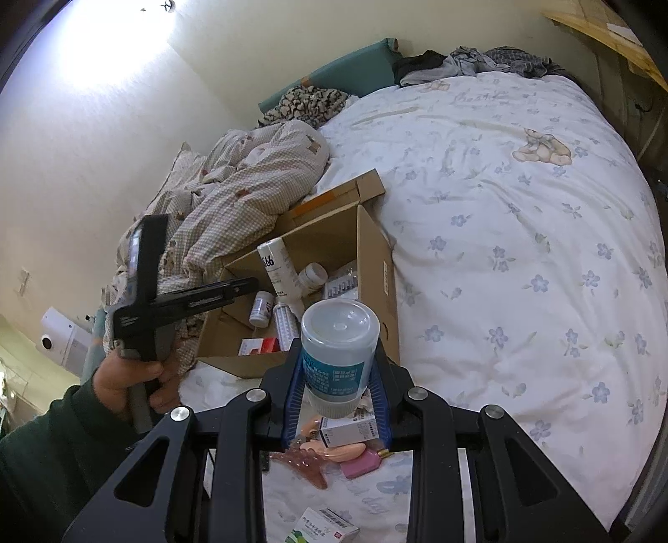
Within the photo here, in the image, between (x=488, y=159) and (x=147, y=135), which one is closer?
(x=488, y=159)

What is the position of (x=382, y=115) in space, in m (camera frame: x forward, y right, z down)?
(0.690, 0.146, -0.512)

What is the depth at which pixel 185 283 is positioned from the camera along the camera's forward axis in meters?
0.456

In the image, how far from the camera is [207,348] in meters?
0.366

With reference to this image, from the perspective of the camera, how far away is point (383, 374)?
87mm

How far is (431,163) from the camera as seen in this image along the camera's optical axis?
0.431 m

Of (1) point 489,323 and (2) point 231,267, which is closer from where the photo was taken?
(1) point 489,323

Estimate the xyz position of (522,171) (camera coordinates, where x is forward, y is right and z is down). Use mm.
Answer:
(293, 285, -162)

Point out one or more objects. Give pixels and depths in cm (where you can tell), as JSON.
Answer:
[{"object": "box", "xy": [375, 267], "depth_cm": 29.5}, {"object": "wall", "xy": [104, 45]}, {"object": "capped bottle", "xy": [338, 351], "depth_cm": 8.7}]

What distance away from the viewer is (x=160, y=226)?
19.2 centimetres

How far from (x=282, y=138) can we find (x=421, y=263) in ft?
1.740

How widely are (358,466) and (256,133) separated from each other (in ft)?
3.364

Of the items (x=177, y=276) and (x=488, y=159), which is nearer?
(x=488, y=159)

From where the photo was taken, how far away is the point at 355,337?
0.091 meters

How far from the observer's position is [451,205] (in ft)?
1.145

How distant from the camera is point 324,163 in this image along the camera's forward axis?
647 millimetres

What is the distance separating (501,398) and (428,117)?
64.6cm

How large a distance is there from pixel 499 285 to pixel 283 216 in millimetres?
464
